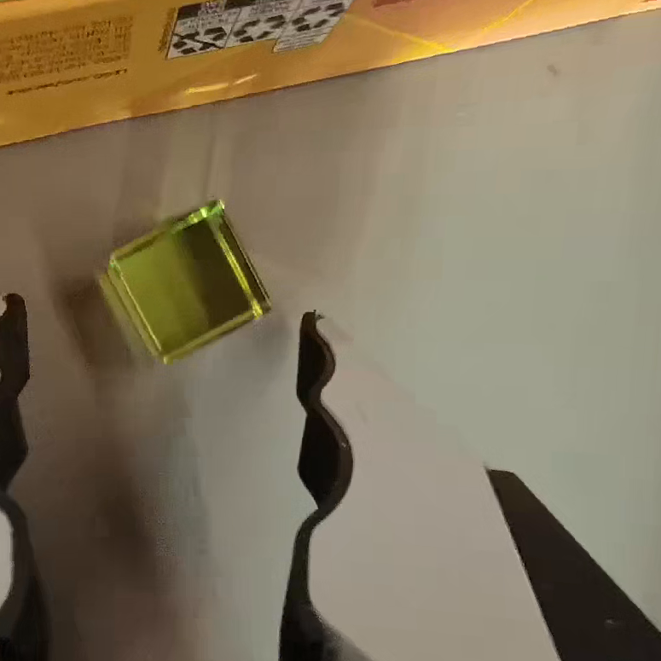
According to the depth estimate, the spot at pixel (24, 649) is 6.5 cm from the camera.
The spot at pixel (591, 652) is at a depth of 7.4 cm.
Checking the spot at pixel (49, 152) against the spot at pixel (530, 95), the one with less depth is the spot at pixel (49, 152).
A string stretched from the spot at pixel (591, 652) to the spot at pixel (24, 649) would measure 5.8 cm.
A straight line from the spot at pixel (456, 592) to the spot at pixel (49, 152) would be 12.2 cm long.
